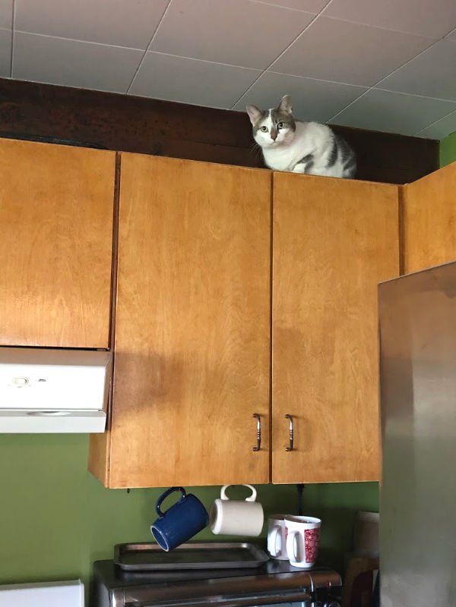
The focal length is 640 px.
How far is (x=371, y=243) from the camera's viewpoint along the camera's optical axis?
5.82 feet

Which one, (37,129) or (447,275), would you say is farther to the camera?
(37,129)

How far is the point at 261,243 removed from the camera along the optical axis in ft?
5.51

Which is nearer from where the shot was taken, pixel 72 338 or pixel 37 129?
pixel 72 338

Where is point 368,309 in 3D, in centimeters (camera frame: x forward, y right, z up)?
(174, 38, -2)

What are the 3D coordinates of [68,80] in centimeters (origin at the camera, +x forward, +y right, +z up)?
(189, -47, 65)

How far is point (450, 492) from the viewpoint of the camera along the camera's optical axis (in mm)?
848

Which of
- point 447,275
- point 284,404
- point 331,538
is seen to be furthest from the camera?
point 331,538

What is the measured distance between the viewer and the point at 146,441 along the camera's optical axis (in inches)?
60.3

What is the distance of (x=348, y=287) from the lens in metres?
1.74

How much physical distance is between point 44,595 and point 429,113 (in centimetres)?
183

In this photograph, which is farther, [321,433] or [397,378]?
[321,433]

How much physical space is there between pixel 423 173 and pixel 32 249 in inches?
54.9

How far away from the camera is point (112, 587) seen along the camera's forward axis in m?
1.51

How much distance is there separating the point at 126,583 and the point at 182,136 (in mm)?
1286

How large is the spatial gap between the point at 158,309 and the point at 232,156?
695mm

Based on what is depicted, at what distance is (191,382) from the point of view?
1.58 m

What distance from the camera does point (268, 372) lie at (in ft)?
5.39

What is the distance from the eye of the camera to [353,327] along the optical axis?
1727 millimetres

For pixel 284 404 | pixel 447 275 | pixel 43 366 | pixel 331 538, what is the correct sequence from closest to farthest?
pixel 447 275 → pixel 43 366 → pixel 284 404 → pixel 331 538

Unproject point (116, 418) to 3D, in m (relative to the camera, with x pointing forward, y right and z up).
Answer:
(1.52, -0.26, -0.27)

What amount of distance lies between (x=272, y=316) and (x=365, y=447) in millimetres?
428

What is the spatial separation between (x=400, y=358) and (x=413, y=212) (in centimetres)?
93
